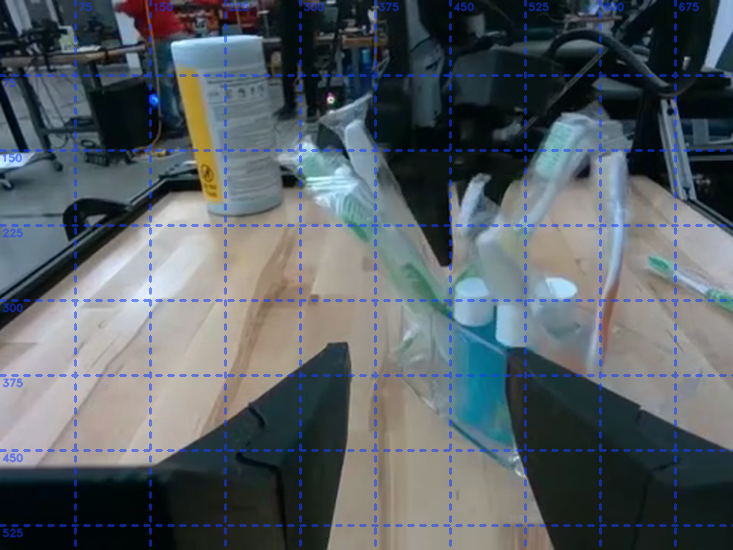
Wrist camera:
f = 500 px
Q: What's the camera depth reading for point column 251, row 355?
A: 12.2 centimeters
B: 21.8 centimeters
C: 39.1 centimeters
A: C
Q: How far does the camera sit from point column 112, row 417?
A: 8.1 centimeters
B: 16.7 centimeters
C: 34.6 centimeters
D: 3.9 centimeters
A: C
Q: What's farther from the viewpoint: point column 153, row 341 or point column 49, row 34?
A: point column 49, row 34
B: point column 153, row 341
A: A
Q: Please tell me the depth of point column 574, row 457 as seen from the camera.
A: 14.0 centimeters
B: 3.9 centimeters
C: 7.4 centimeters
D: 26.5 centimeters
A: C
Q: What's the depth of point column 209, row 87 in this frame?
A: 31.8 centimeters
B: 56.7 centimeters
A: B
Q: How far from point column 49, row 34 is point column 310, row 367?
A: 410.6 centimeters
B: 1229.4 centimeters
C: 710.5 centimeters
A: A
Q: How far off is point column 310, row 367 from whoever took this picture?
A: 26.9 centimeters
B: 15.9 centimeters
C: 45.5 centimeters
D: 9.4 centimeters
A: D
